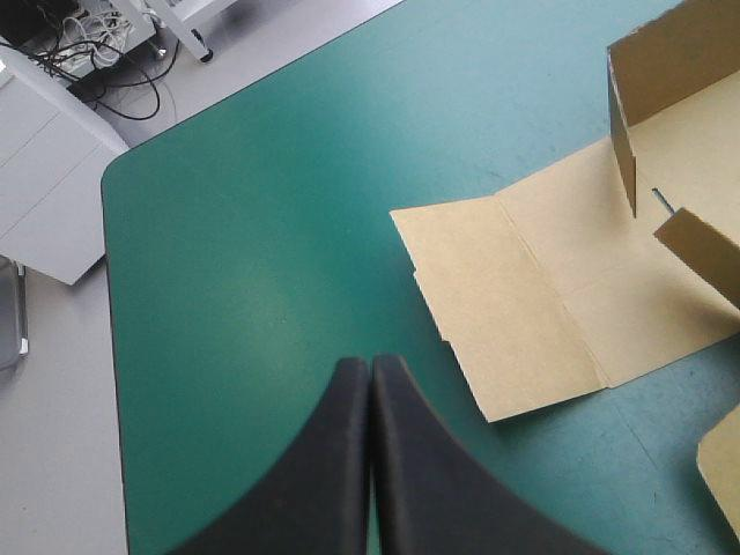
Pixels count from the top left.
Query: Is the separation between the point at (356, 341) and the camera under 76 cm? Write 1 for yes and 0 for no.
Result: 1
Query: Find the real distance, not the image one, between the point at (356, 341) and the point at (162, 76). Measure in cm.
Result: approx 178.8 cm
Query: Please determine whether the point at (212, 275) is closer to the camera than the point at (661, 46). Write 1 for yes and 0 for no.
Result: 0
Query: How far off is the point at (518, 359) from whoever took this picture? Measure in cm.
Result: The camera is 40.4 cm from the point at (518, 359).
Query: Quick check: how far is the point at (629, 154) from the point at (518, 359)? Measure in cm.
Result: It comes to 16.1 cm.
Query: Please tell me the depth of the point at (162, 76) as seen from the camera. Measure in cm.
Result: About 198.8 cm from the camera.
